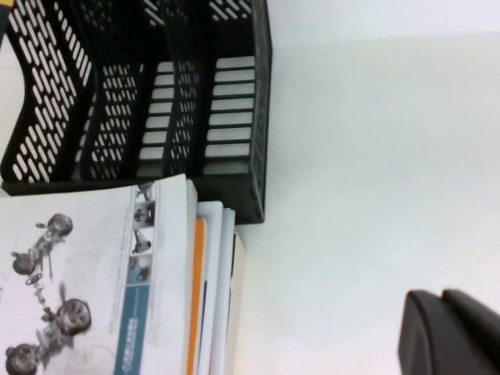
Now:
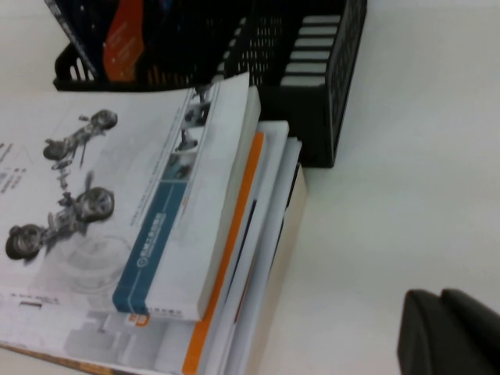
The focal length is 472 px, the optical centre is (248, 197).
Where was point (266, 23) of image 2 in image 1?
[186, 91]
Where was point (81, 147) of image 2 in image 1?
[46, 257]
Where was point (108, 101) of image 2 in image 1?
[59, 204]
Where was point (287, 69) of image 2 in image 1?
[210, 122]
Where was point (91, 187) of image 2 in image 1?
[66, 298]
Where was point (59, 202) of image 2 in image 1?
[42, 318]
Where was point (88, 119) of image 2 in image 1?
[45, 225]
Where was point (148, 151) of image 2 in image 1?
[109, 255]
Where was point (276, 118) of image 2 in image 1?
[210, 197]
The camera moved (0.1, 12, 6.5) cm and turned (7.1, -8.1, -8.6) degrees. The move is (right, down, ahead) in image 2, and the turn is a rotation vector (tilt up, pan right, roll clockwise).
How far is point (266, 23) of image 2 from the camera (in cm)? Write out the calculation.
Same point in image 1: (186, 91)
Lens distortion: small
Corrected for the turn = (186, 91) rotated by (-7.1, 8.1, 8.6) degrees = (265, 149)
Parallax in y = 149 - 23 = 126 px
Pixels from centre = 149 - 197 = -48 px
Depth = (focal length * move down - pixels from centre * move ahead) / parallax = (472 * 12 - (-48) * 6.5) / 126 = (5664 - (-312)) / 126 = 5976 / 126 = 47.4 cm
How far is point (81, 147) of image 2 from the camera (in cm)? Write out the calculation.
Same point in image 1: (46, 257)
Lens distortion: small
Corrected for the turn = (46, 257) rotated by (-7.1, 8.1, 8.6) degrees = (107, 288)
Parallax in y = 288 - 147 = 141 px
Pixels from centre = 288 - 197 = 91 px
Depth = (focal length * move down - pixels from centre * move ahead) / parallax = (472 * 12 - 91 * 6.5) / 141 = (5664 - 591.5) / 141 = 5072.5 / 141 = 36.0 cm
